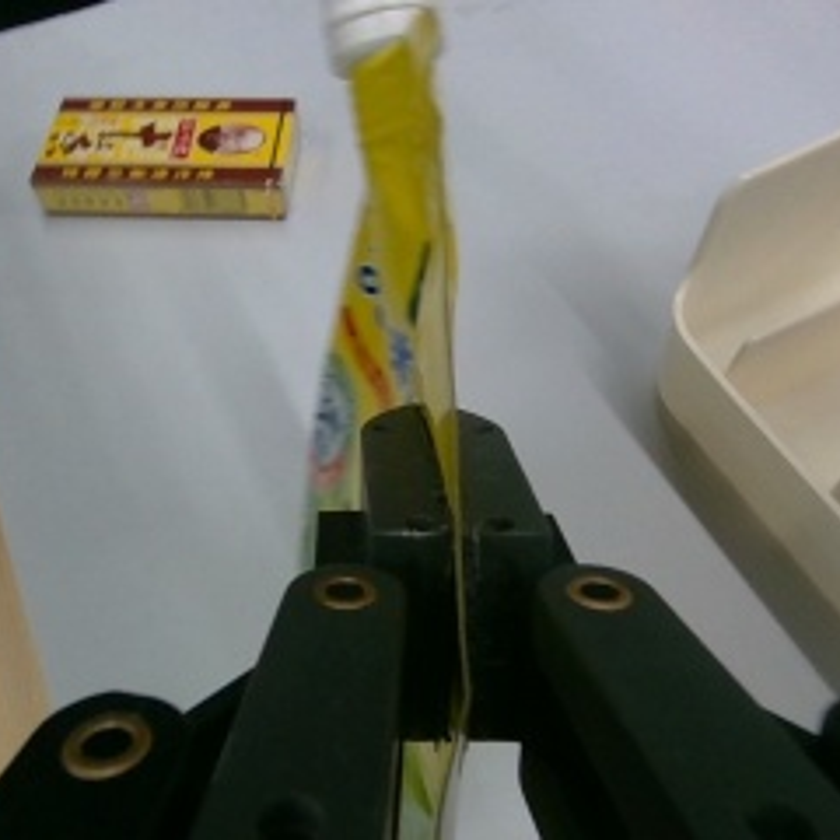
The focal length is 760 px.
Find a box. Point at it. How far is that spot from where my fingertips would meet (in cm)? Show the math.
Where the fingertips would meet: at (418, 463), depth ≈ 11.2 cm
Box: at (145, 155), depth ≈ 35.6 cm
Forward = object depth - fingertip depth = 35.6 - 11.2 = 24.4 cm
Right of the fingertips ≈ -10.9 cm
Down from the fingertips ≈ -13.0 cm
Straight-line distance = sqrt(forward^2 + right^2 + down^2) = sqrt(24.4^2 + (-10.9)^2 + (-13.0)^2) = 29.7 cm
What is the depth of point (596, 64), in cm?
40.3
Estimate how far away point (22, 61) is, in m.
0.438
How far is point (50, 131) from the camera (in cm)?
36.8
